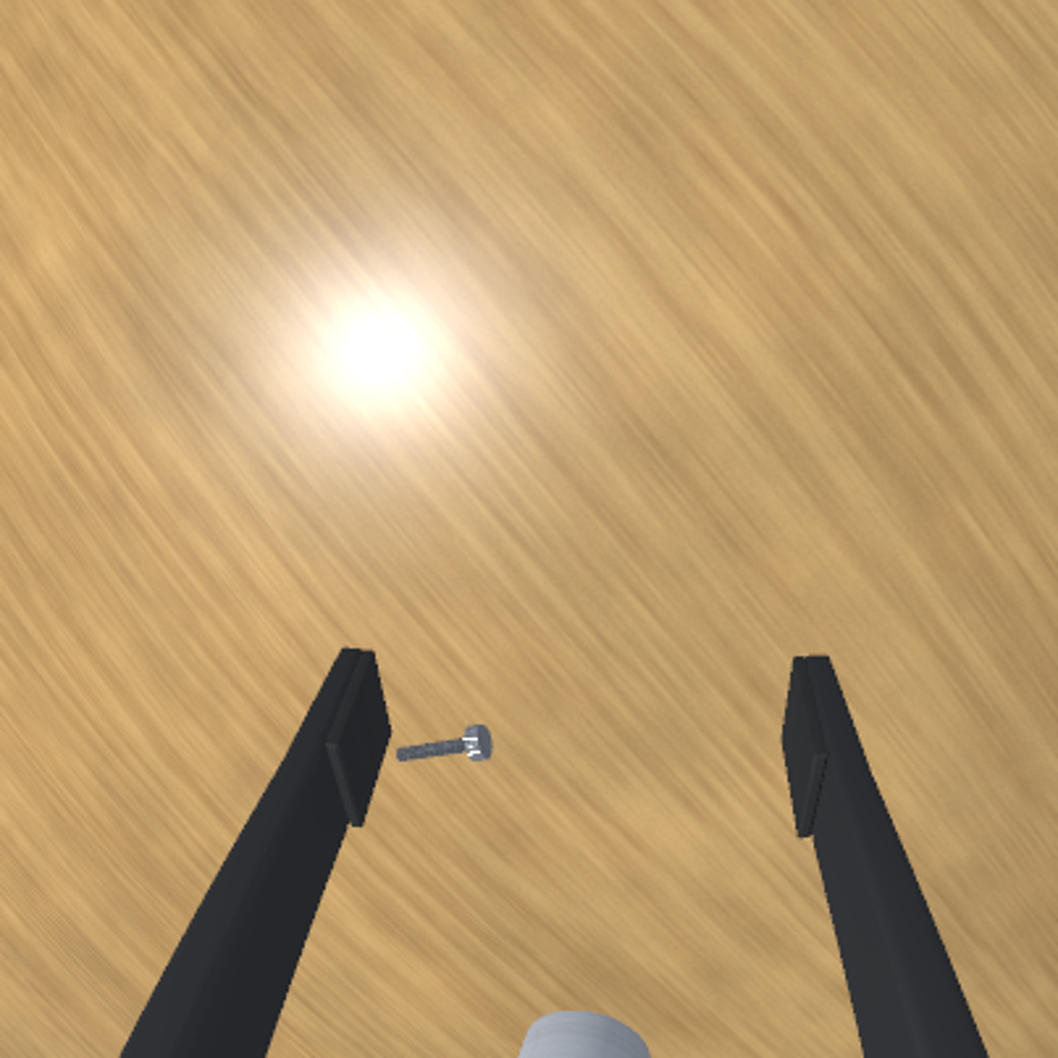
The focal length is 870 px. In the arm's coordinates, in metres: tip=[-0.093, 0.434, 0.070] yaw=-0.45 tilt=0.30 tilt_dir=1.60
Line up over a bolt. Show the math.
Bolt: at (471, 741)
Going straight down, the gripper lands at: (628, 599)
Gap right in the picture: about -0.039 m
Gap up in the picture: about -0.038 m
Picture right, in the arm's axes = (cos(yaw), sin(yaw)) = (cos(-0.45), sin(-0.45)) = (0.900, -0.435)
Picture up, in the arm's axes = (-sin(yaw), cos(yaw)) = (0.435, 0.900)
Move = gap right * picture right + gap up * picture up = -0.039 * (0.900, -0.435) + (-0.038) * (0.435, 0.900) = (-0.052, -0.017) m
Target = tip + move = (-0.093, 0.434) + (-0.052, -0.017) = (-0.145, 0.417) m
Length of the move = sqrt((-0.052)^2 + (-0.017)^2) = 0.055 m
Lined up already (within 0.02 m)? 0.055 >= 0.02, so no
